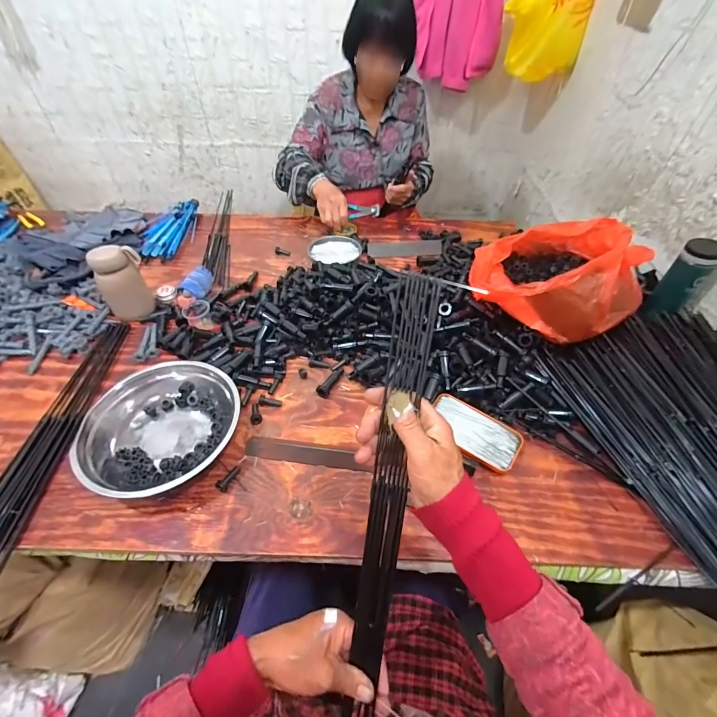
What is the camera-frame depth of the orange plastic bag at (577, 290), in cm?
66.6
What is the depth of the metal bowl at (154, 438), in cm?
53.1
